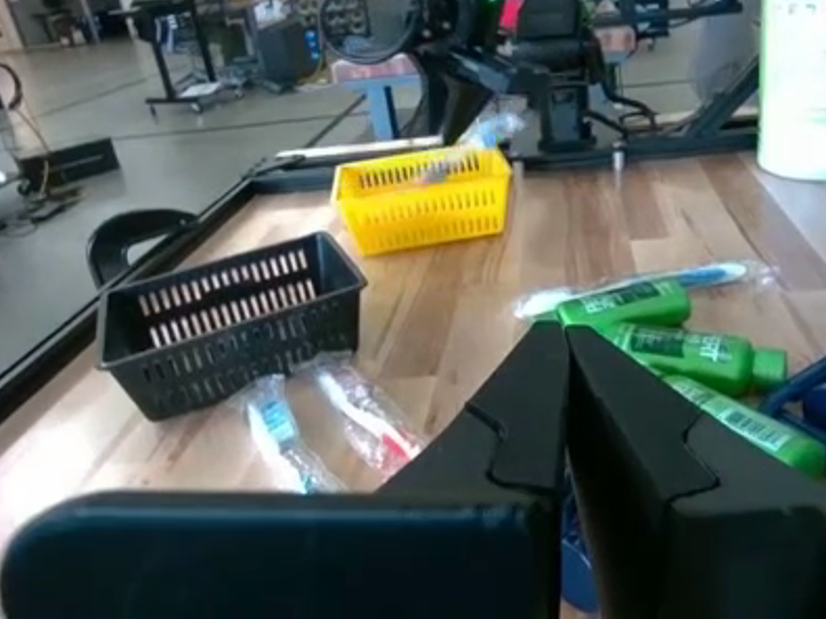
Q1. What is the Euclidean distance between the black tray at pixel x=289, y=318 and the yellow tray at pixel x=404, y=214, in cm? Just the number.
A1. 18.4

Q2. From where this photo was taken, how far away is the yellow tray at pixel x=404, y=214, in cm? Just the number.
A2. 57.3

Q3. Tell me how far into the scene the green bottle at pixel x=647, y=302 sits, measured from the camera. Answer in cm. Just the number.
A3. 41.5

Q4. In the real world, how wide is the yellow tray at pixel x=404, y=214, in cm? Just the number.
A4. 14.4

